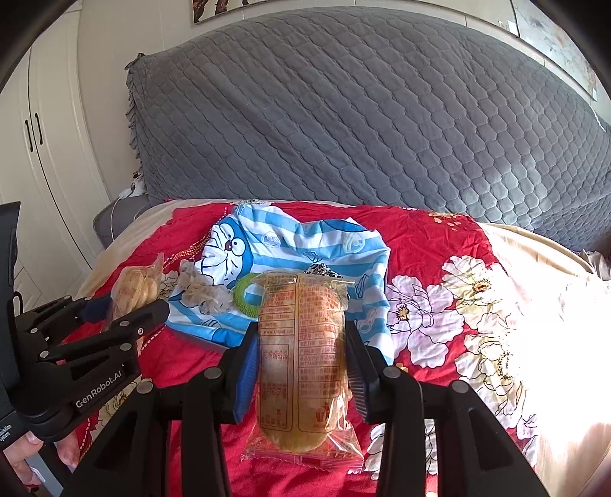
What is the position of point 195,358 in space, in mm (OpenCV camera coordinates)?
(-161, 137, 289)

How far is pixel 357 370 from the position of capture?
0.09 m

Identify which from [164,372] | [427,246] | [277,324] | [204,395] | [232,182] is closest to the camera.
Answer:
[204,395]

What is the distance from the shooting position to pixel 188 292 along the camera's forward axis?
0.35 metres

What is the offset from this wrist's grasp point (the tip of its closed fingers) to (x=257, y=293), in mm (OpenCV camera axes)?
(-82, 12, 244)

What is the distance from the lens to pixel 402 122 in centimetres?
46.5

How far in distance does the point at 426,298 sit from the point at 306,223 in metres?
0.24

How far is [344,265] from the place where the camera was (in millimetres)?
388

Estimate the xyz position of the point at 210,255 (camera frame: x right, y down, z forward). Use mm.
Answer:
(-165, -14, 378)

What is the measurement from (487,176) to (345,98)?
0.44 metres

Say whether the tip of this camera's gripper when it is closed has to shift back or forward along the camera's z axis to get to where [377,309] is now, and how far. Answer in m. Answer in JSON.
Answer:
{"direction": "forward", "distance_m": 0.149}

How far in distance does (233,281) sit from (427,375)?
341 millimetres

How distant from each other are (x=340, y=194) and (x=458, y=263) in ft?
1.18

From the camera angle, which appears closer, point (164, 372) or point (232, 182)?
point (164, 372)

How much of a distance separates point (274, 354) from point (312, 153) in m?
0.56

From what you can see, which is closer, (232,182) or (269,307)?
(269,307)

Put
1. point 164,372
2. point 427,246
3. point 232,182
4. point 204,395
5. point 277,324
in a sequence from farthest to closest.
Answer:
1. point 232,182
2. point 427,246
3. point 164,372
4. point 277,324
5. point 204,395

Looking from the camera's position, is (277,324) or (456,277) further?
(456,277)

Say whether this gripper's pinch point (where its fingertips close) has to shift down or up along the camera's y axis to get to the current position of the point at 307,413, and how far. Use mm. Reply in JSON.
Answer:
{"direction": "down", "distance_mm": 31}

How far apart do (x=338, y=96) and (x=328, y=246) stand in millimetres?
388

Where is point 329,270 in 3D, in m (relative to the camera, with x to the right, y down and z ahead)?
(0.038, 0.011, 0.382)

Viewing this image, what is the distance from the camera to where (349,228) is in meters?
0.38

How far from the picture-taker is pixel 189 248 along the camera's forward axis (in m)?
0.47

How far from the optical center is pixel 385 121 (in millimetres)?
474

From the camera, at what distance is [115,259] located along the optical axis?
18.17 inches

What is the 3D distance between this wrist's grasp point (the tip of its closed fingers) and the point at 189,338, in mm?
258

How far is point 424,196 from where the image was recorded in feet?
1.85
